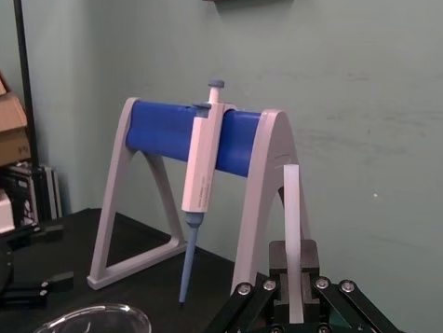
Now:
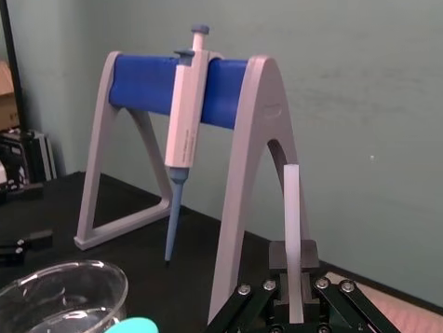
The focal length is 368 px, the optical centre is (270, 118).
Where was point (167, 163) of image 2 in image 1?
[183, 208]
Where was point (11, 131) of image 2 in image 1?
[19, 164]
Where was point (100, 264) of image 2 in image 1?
[126, 308]
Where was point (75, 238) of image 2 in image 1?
[88, 277]
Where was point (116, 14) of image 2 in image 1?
[128, 54]
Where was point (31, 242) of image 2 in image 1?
[53, 284]
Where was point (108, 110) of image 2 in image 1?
[124, 153]
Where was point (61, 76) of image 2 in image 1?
[71, 111]
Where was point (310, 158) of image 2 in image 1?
[317, 195]
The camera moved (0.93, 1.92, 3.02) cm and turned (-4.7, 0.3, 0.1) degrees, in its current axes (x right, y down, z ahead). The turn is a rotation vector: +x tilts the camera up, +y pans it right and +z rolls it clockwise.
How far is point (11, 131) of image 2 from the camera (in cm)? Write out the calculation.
Match in image 1: (19, 164)
Lens distortion: small
With the camera's turn undone = (19, 164) rotated by (4.7, -0.3, -0.1) degrees = (18, 134)
Disparity in x = 18 − 11 = 7 px, too small to triangulate
Depth by eye ≈ 156.4 cm
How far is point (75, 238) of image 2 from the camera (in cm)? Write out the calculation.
Match in image 1: (88, 277)
Lens distortion: small
With the camera's turn undone = (88, 277) rotated by (4.7, -0.3, -0.1) degrees = (92, 243)
Disparity in x = 92 − 75 = 17 px
Pixels from centre = 92 − 270 = -178 px
Depth = (focal length × move right − pixels from centre × move ahead) ÷ disparity = (368 × 0.93 − (-178) × 3.02) ÷ 17 = (342.24 − (-537.56)) ÷ 17 = 879.8 ÷ 17 = 51.8 cm
